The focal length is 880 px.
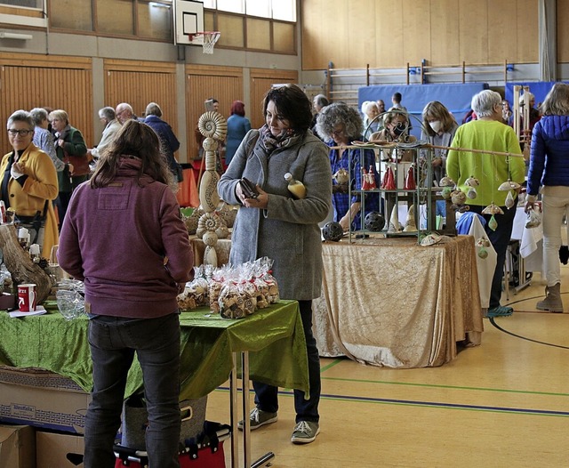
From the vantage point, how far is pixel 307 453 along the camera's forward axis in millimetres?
3277

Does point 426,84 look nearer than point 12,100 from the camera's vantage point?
No

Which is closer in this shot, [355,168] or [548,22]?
[355,168]

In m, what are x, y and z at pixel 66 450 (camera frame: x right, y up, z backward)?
(-0.73, -0.72, -2.91)

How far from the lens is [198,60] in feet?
48.0

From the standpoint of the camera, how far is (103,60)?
13.1 metres

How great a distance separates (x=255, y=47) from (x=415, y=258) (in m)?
11.9

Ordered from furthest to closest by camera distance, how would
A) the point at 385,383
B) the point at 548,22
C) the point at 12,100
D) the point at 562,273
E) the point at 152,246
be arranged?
the point at 548,22, the point at 12,100, the point at 562,273, the point at 385,383, the point at 152,246

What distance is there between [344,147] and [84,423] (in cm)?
234

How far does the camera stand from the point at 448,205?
4.88m

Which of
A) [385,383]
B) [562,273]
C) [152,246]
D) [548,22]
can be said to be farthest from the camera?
[548,22]

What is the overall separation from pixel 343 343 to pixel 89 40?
9.43 metres

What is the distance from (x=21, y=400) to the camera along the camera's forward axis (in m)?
3.04

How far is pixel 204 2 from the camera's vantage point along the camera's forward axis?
14.7 m

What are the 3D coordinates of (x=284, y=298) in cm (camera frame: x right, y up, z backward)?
(0, -24, -327)

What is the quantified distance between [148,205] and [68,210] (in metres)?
0.25

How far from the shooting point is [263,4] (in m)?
15.9

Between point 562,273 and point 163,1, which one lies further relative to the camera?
point 163,1

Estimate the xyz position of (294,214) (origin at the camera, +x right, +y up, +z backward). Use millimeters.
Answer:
(37, 69, -3178)

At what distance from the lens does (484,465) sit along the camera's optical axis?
3.10 m

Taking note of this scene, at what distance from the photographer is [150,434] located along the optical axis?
8.11 ft

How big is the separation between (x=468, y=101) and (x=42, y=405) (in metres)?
12.2

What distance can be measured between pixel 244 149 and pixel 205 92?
38.4 feet
